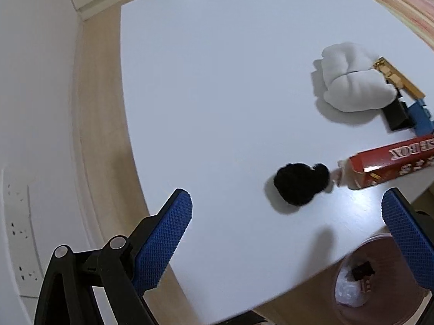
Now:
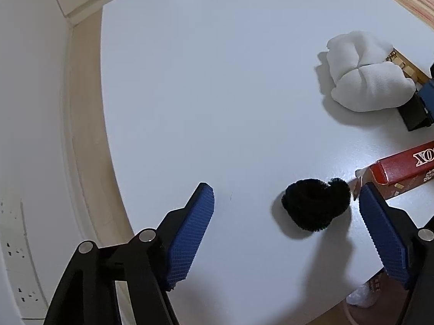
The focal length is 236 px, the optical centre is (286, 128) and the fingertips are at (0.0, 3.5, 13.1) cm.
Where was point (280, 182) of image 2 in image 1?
[272, 165]
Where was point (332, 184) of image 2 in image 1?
[316, 169]
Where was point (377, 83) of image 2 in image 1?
[362, 87]
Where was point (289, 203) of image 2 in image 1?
[279, 183]
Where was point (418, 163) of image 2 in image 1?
[394, 157]
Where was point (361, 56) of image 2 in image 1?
[350, 64]
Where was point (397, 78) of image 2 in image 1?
[378, 84]
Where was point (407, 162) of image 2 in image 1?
[384, 156]
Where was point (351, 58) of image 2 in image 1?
[341, 66]
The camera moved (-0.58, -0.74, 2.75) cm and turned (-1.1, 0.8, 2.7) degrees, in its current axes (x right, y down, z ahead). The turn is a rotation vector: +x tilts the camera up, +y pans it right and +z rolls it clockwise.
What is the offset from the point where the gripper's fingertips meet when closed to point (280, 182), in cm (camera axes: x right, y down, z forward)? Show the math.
In image 1: (272, 165)
Lens distortion: small
Corrected for the turn = (272, 165) rotated by (1.1, -0.8, -2.7) degrees = (270, 161)
Shift in y = 161 − 182 = -21 px
Pixels from centre = 161 − 128 = 33 px
Depth = (focal length × move down − pixels from centre × move ahead) ÷ shift = (236 × (-0.74) − 33 × 2.75) ÷ (-21) = (-174.64 − 90.75) ÷ (-21) = -265.39 ÷ (-21) = 12.6 cm
Right of the camera = (x − centre x) × depth ÷ focal length = (280 − 286) × 12.6 ÷ 236 = -0.3 cm
Down from the camera = (y − centre y) × depth ÷ focal length = (182 − 128) × 12.6 ÷ 236 = 2.9 cm
Offset = (right, down, depth) − fingertips = (-0.3, 2.9, 12.6) − (0.0, 3.5, 13.1) = (-0.3, -0.6, -0.5) cm
Would closing now pinch that exact spot? yes
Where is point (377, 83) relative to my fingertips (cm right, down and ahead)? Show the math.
In image 1: (362, 87)
Lens distortion: too large to triangulate
Estimated depth ≈ 13.4 cm
Right of the camera ≈ 5.5 cm
Down from the camera ≈ -2.8 cm
Offset = (right, down, depth) − fingertips = (5.5, -2.8, 13.4) − (0.0, 3.5, 13.1) = (5.5, -6.3, 0.3) cm
Would closing now pinch that exact spot? no
